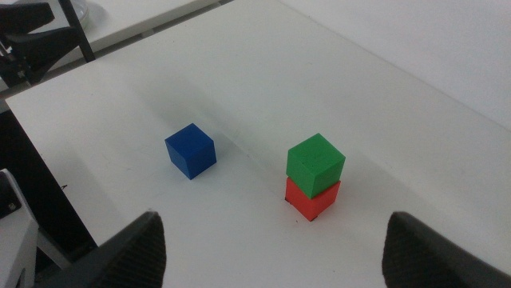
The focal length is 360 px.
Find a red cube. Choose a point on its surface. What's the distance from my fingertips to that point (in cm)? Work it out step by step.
Where the fingertips would meet: pixel (272, 243), depth ≈ 11.9 cm
Red cube: pixel (313, 206), depth ≈ 45.5 cm
Ahead = object depth − fingertip depth = 45.5 − 11.9 = 33.6 cm
Right of the fingertips ≈ 7.2 cm
Down from the fingertips ≈ 4.5 cm
Straight-line distance = √(ahead² + right² + down²) = √(33.6² + 7.2² + 4.5²) = 34.7 cm
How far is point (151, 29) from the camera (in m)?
0.83
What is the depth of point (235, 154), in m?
0.56
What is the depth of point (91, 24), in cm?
79.2
